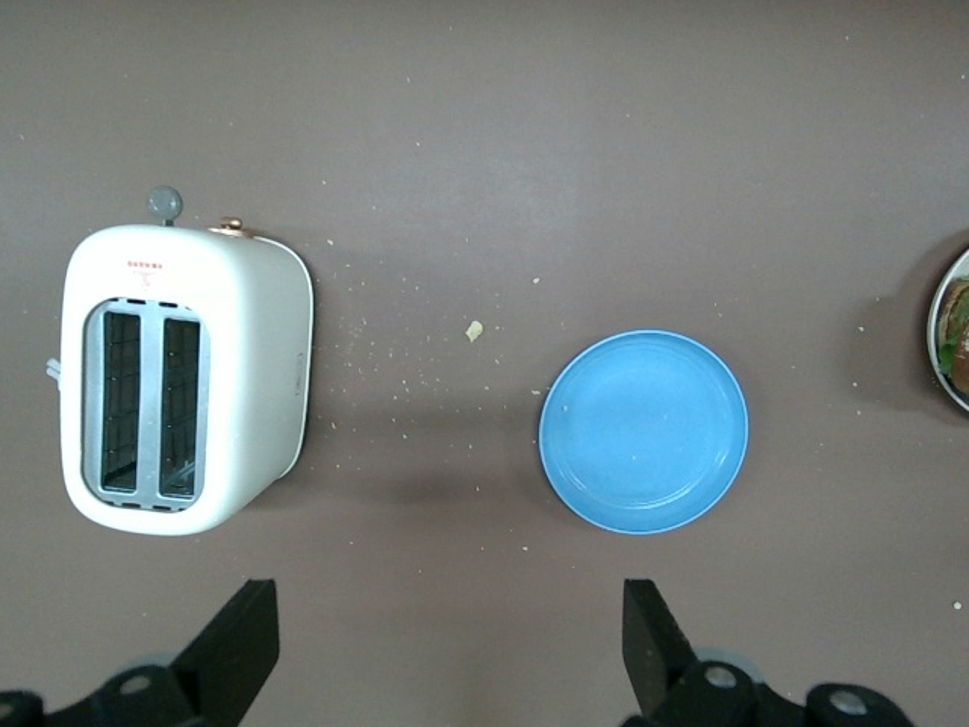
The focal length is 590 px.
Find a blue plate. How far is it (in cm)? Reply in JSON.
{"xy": [644, 415], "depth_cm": 56.8}
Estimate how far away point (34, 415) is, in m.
0.570
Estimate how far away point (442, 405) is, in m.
0.570
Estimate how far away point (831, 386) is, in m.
0.569
